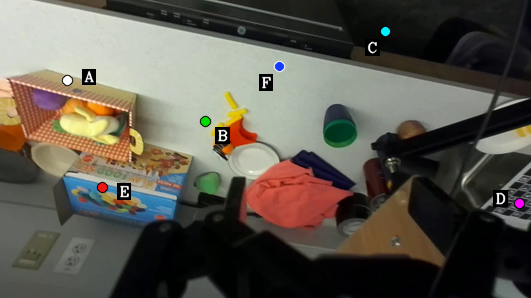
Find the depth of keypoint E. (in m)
0.785 metres

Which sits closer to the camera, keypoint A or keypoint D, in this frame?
keypoint A

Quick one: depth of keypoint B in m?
0.835 metres

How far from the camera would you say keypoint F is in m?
0.711 metres

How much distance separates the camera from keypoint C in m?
1.464 metres

